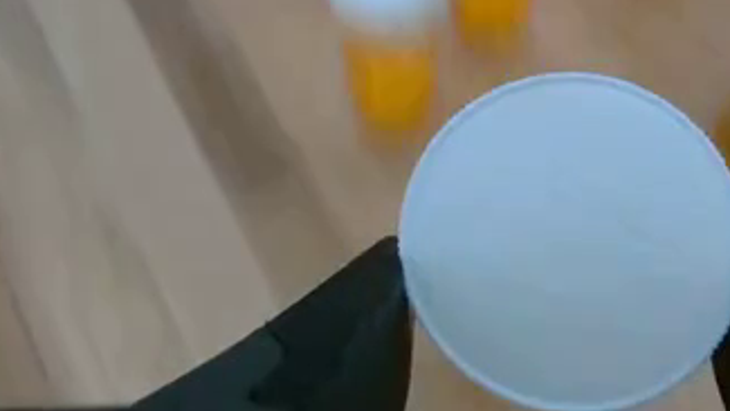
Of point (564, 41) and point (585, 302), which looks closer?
point (585, 302)

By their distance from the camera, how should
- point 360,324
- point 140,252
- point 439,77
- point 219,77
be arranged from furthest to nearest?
point 219,77 > point 140,252 > point 439,77 > point 360,324

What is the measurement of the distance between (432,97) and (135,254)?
204 millimetres

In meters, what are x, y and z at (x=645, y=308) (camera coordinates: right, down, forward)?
(0.035, 0.013, 0.088)

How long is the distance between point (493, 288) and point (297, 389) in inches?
1.39

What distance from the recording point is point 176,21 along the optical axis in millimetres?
416

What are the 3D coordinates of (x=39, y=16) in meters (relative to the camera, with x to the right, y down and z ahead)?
(-0.176, -0.104, 0.422)

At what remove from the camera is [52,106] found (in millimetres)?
399

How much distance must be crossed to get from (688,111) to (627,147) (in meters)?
0.14

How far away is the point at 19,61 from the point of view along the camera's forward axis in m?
0.41

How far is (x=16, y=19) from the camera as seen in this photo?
1.385 ft

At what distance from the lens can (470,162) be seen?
0.315ft

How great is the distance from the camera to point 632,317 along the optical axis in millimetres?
88

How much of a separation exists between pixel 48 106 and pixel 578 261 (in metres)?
0.37

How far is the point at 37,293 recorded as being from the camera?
361 mm

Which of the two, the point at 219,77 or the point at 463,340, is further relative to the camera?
the point at 219,77

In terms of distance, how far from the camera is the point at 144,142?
0.39m

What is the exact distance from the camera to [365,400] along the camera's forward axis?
0.09m

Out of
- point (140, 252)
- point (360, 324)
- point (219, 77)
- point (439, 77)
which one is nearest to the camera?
point (360, 324)

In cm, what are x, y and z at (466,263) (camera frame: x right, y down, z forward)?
(1.3, 0.8, 9.5)

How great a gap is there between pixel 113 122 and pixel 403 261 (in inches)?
12.89

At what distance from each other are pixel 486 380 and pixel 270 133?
1.001 feet

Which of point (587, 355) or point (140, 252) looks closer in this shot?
point (587, 355)
